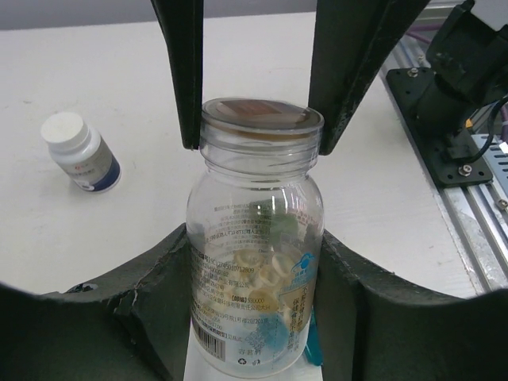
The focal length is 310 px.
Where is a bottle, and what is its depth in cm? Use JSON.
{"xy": [255, 205], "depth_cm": 9.7}
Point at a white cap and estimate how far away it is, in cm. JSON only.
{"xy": [64, 131], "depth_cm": 28.7}
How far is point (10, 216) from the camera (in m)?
0.337
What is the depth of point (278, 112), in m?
0.100
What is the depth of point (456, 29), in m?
0.299
